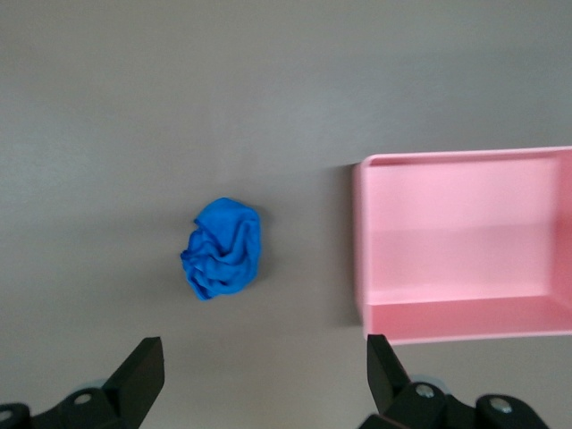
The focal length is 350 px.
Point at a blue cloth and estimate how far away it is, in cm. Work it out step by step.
Pixel: (219, 259)
Edge pixels: (204, 299), (243, 205)
Size in pixels = √((243 − 204)² + (299 − 205)²) = 102 px
Real size ≈ 15.0 cm
Depth = focal length × real size ÷ size in pixels = 350 × 15.0 ÷ 102 = 51.5 cm
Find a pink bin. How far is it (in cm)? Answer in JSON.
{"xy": [463, 232], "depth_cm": 51.3}
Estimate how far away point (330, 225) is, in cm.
51.3
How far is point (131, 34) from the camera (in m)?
0.468
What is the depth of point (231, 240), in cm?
47.8
